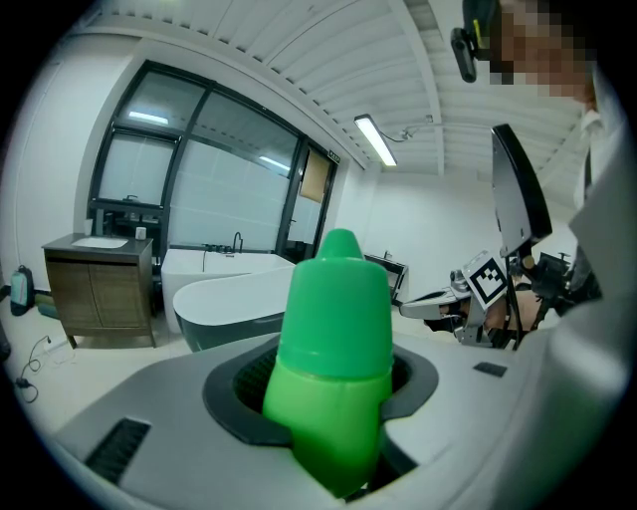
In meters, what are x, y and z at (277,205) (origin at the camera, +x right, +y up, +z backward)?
(-0.641, 0.719, -2.169)

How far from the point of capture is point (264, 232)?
2139mm

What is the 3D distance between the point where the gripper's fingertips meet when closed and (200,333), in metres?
0.869

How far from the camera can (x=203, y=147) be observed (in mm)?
1227

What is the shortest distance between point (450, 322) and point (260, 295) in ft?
4.576

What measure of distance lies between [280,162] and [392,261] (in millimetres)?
2489

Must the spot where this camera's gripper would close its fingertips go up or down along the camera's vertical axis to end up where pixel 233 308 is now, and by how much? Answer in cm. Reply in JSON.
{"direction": "down", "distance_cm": 40.7}

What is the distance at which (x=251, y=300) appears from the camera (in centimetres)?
124.9

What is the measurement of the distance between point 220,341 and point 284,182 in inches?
84.44

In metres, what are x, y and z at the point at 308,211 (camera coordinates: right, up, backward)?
(-0.204, 0.734, -2.593)

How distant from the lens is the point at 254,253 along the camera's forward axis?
1954 mm

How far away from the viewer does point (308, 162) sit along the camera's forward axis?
228.0cm

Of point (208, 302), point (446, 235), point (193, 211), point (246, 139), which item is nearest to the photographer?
point (208, 302)

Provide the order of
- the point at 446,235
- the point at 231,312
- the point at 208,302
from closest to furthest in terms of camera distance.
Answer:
the point at 208,302, the point at 231,312, the point at 446,235

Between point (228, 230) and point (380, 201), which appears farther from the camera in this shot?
point (380, 201)

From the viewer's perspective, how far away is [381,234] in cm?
289.0

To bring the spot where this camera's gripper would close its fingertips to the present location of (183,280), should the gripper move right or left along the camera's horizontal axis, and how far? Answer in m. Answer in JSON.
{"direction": "left", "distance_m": 1.014}

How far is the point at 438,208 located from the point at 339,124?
2.199 m

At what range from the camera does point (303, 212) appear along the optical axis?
252.0cm

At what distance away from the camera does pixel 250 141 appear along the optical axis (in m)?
1.590

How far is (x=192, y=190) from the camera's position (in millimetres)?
1307

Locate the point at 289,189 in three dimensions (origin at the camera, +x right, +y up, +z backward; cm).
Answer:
(-47.3, 98.6, -220.7)

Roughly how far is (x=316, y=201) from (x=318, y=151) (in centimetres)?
90.2

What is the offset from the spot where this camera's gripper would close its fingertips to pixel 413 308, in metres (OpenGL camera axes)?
(0.152, -0.041, -0.114)

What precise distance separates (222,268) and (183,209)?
2.644 feet

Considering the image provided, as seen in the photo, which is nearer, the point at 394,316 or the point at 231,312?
the point at 231,312

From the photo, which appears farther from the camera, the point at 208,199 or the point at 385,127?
the point at 385,127
